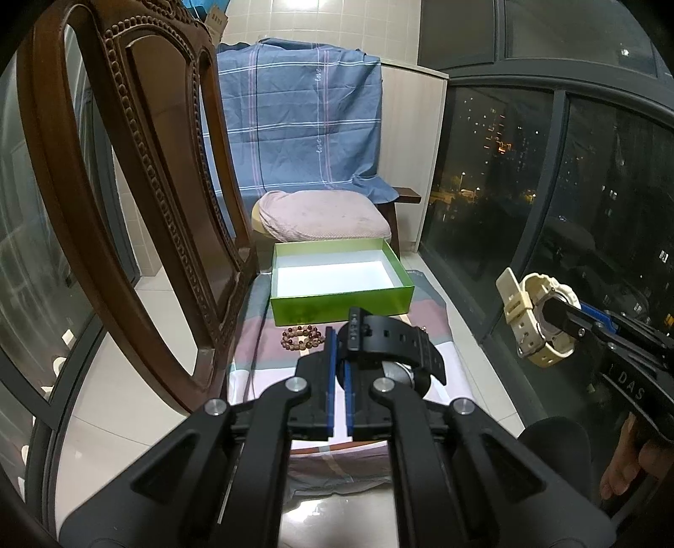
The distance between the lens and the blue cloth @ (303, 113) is 104.8 cm.
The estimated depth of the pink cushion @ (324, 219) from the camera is 71.4 cm.
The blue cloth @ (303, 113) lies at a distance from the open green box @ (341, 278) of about 87.1 cm.
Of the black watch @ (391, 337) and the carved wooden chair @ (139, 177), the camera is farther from the carved wooden chair.
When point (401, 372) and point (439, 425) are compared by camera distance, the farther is point (401, 372).
